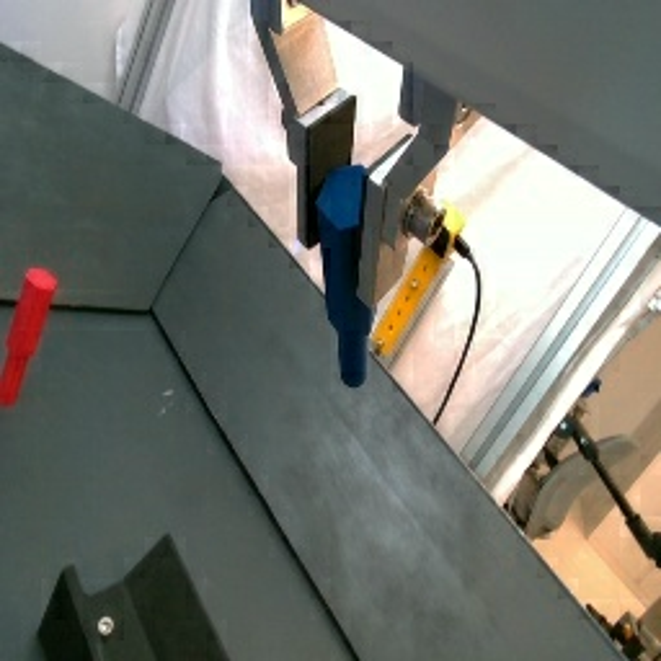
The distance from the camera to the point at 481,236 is 68.2 centimeters.
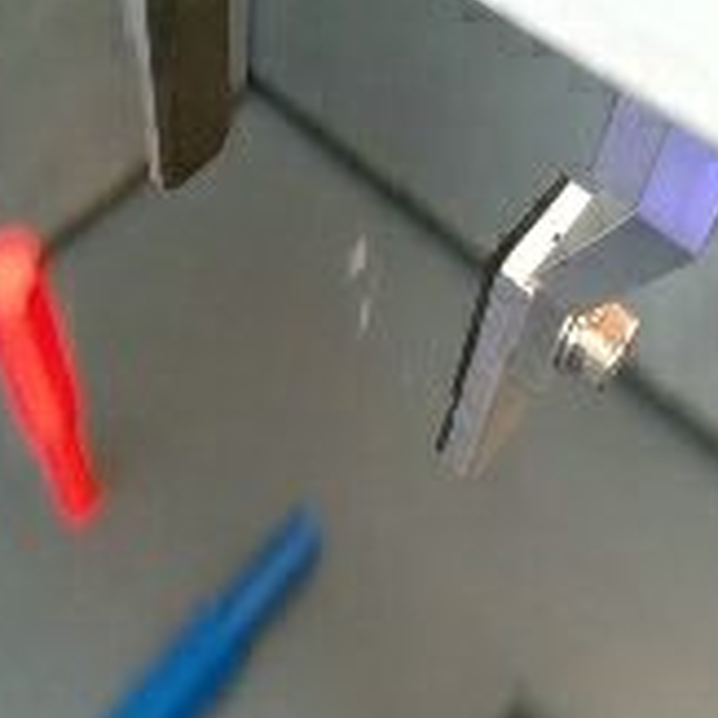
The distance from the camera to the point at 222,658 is 23.2 centimeters.
